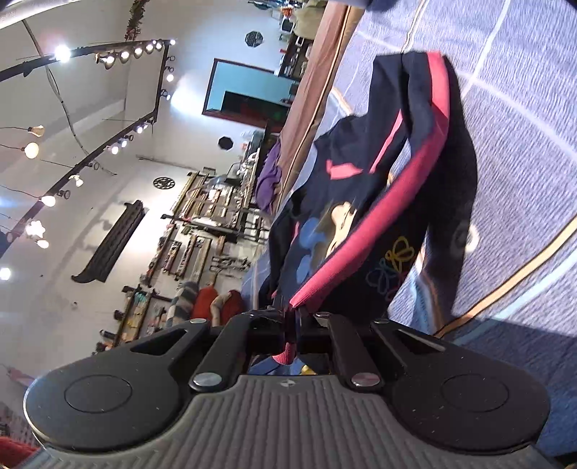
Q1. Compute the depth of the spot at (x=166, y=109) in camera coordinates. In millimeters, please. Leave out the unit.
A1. 4472

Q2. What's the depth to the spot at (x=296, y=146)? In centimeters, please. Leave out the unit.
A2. 108.1

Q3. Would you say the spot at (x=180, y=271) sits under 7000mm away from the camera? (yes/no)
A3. Yes.

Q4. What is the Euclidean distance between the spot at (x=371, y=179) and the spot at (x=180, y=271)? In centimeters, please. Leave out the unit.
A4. 351.4

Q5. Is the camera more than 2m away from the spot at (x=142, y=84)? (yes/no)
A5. Yes.

